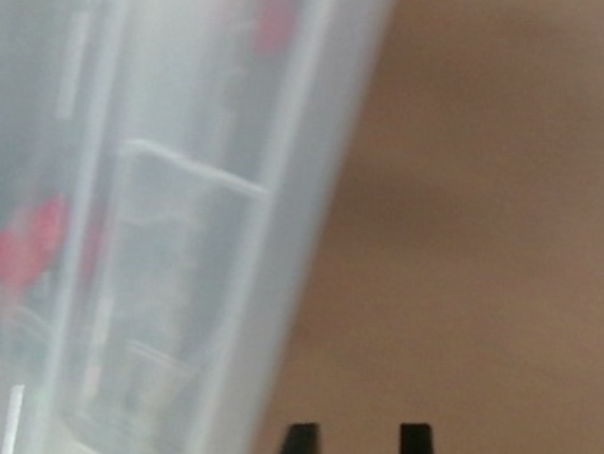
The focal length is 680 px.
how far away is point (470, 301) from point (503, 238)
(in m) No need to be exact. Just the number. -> 0.04
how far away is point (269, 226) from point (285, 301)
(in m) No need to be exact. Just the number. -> 0.04
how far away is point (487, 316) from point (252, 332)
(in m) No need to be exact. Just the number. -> 0.13
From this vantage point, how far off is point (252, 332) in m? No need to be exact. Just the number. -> 0.37
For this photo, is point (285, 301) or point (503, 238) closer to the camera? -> point (503, 238)
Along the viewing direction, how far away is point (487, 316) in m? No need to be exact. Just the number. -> 0.32
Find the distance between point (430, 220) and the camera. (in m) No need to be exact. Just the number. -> 0.32
